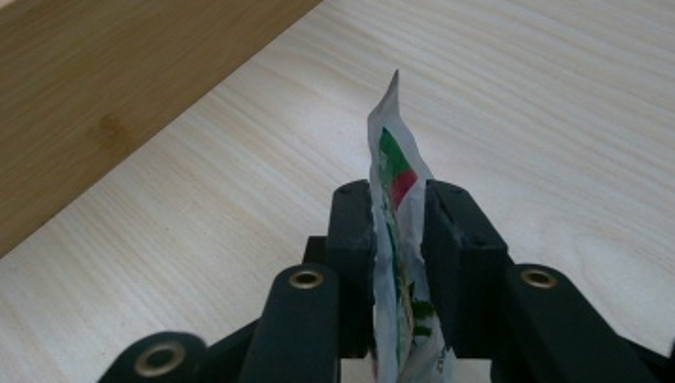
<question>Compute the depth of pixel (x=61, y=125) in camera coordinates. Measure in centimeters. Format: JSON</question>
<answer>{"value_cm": 15.7}</answer>
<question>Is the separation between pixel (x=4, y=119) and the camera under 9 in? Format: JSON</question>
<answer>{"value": true}</answer>
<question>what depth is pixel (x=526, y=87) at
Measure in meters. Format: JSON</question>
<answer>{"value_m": 0.186}</answer>
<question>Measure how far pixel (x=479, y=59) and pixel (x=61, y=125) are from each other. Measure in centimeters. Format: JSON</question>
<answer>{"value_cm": 18.2}</answer>
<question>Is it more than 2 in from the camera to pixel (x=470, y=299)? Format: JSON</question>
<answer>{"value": true}</answer>
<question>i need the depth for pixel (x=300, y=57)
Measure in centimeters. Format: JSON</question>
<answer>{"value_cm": 20.9}</answer>
